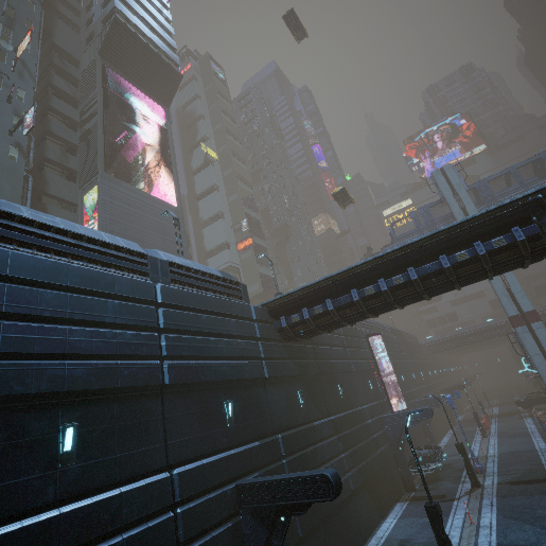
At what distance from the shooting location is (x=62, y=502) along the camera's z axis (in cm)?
782

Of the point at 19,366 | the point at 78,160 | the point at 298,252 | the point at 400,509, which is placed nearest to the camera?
the point at 19,366

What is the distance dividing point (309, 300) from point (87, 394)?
10.8m

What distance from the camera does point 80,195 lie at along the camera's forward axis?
90.9ft

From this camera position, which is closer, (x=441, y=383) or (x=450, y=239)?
(x=450, y=239)

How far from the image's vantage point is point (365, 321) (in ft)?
117

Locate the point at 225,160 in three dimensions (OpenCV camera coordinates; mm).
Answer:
(-9348, -21960, 64540)

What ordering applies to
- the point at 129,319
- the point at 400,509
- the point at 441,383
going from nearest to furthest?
the point at 129,319, the point at 400,509, the point at 441,383

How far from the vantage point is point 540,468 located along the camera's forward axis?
78.3 feet

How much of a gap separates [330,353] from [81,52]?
3998cm

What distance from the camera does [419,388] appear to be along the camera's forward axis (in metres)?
41.9

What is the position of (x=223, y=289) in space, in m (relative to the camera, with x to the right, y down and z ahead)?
(-2.44, 0.78, 16.37)

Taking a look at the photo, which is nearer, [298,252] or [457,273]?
[457,273]

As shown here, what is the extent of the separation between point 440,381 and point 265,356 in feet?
168

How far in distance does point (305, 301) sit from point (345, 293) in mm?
1983

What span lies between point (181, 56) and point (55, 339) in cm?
8562

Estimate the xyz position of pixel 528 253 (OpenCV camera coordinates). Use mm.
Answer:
(9759, -773, 13451)

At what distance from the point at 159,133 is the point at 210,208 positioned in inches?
760

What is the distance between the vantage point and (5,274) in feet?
26.4

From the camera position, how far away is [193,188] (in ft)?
207

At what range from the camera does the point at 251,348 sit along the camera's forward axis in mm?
15766

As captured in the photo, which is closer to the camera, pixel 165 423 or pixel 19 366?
pixel 19 366

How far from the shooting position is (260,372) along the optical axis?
15.6 meters
